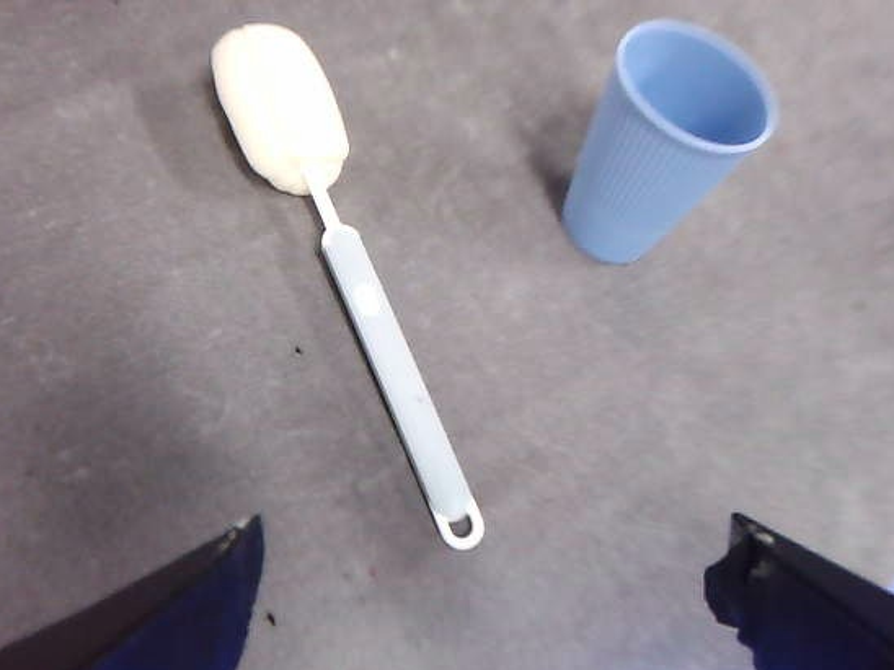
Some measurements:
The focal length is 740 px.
Input: To keep a tool well away from the cup, on which side of the handle should it wait, right or left in the image?
Options: left | right
Output: left
Input: Would pulling the cup to the right bring it closer to the centre of the photo?
Options: no | yes
Output: no
